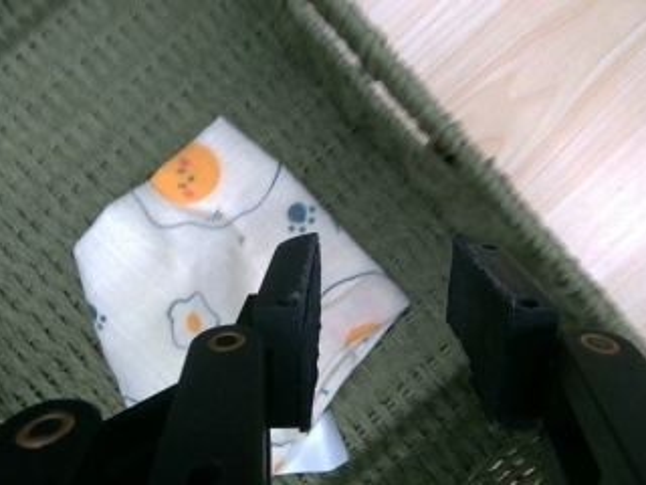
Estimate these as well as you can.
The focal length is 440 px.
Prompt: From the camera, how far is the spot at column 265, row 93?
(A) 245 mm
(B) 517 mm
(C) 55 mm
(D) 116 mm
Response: A

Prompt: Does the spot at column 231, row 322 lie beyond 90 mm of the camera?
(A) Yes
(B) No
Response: A

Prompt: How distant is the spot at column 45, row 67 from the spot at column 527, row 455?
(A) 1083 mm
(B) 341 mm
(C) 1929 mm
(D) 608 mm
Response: B

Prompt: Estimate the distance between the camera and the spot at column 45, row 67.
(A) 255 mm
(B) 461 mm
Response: A

